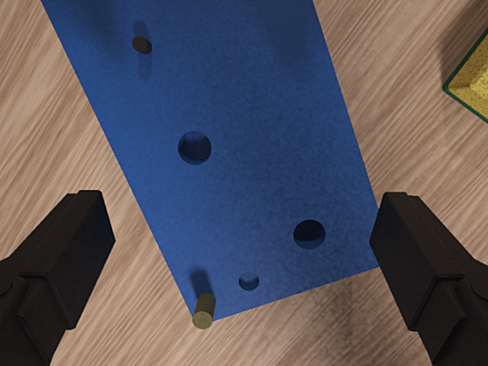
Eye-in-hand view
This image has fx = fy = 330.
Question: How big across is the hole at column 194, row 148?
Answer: 16 mm.

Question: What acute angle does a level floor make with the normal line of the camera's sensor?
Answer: 77°.

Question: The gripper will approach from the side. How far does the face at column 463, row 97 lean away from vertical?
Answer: 1°.

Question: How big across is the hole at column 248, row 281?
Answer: 11 mm.

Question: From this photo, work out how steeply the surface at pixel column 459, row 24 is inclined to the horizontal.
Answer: 0°.

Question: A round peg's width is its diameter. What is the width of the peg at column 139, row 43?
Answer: 6 mm.

